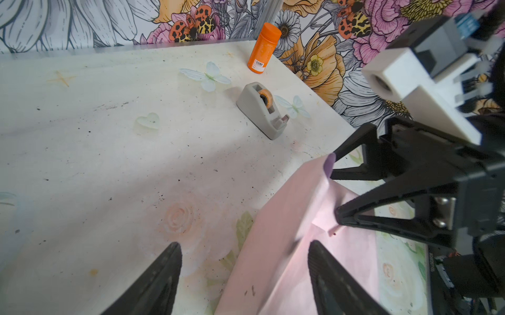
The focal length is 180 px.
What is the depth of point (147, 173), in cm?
24.4
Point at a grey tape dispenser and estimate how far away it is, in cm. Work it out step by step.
Location: (255, 103)
Edge pixels: (243, 89), (283, 129)
Size in the image = √((283 − 243)² + (129 − 89)²) = 57 px
Physical size ≈ 11.5 cm
Depth = focal length × physical size ÷ size in the image = 180 × 11.5 ÷ 57 = 36.3 cm
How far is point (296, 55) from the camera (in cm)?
67.1
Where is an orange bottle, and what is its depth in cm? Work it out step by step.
Location: (271, 33)
Edge pixels: (255, 44), (273, 52)
Size in the image = √((273 − 255)² + (52 − 44)²) = 20 px
Physical size ≈ 5.1 cm
Depth = focal length × physical size ÷ size in the image = 180 × 5.1 ÷ 20 = 45.9 cm
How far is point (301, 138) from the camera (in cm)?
42.9
